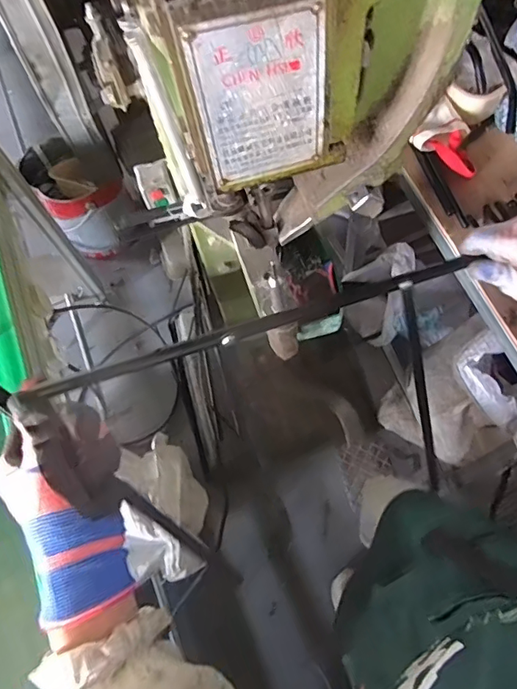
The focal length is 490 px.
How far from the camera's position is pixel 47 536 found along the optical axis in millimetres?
336

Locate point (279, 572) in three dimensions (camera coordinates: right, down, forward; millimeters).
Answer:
(62, 593, 1340)

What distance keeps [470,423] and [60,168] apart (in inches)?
57.03

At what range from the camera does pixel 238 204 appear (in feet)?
1.150

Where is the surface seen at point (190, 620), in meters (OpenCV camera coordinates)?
(-0.155, 0.659, 1.260)

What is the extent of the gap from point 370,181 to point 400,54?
0.088 metres

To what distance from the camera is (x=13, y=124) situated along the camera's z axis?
77.19 inches

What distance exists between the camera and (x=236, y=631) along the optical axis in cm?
126.1

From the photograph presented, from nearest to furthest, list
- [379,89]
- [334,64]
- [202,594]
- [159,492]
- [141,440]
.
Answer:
[334,64], [379,89], [159,492], [202,594], [141,440]

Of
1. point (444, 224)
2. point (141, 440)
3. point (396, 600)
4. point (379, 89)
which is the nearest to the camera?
point (379, 89)

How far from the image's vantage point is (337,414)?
1302 millimetres

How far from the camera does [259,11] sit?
219mm

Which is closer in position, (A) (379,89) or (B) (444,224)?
(A) (379,89)

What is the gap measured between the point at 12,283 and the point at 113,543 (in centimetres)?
61.8

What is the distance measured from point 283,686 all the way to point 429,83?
1422 mm

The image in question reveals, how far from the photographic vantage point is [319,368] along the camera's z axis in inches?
54.09

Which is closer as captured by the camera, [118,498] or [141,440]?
[118,498]

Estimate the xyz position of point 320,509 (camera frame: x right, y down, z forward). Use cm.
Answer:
(17.1, 43.3, 132.0)

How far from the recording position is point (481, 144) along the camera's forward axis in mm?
821

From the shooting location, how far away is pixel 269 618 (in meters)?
1.337

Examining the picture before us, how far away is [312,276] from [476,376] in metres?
0.382

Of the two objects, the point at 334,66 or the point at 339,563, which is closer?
the point at 334,66

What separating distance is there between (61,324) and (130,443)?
1.398ft
